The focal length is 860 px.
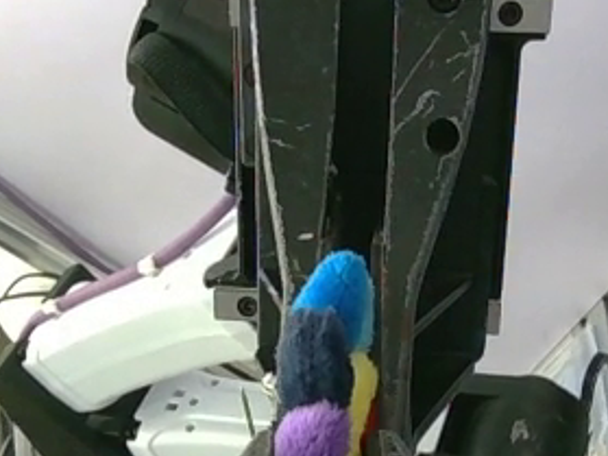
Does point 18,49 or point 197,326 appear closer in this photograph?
point 197,326

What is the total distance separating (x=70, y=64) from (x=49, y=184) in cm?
12.0

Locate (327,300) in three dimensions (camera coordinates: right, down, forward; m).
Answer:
(0.004, 0.012, 0.138)

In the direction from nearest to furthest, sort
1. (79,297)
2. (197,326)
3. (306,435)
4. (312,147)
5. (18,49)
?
(306,435) → (312,147) → (197,326) → (79,297) → (18,49)

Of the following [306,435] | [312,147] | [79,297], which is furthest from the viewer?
[79,297]

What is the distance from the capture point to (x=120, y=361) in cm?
46.4

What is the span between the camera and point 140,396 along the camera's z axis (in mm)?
514

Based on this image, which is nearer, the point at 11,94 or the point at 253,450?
the point at 253,450

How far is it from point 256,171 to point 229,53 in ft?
0.30

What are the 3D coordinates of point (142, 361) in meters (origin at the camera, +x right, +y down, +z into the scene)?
(-0.087, 0.072, 0.459)

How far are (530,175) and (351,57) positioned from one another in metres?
0.53

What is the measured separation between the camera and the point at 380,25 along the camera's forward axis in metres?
0.20

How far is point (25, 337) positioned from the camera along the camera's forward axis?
0.50 meters

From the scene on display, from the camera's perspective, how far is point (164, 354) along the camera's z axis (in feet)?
1.47

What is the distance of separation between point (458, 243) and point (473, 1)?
5.6 cm

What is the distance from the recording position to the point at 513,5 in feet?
0.70

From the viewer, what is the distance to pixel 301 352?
13.3 cm

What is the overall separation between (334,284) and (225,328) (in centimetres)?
28.3

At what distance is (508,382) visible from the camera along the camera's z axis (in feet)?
1.45

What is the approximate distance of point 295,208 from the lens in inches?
7.32

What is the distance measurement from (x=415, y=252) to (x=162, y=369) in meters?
0.31

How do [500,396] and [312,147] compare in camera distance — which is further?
[500,396]

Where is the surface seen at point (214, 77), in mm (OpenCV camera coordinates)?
(-30, -50, 300)
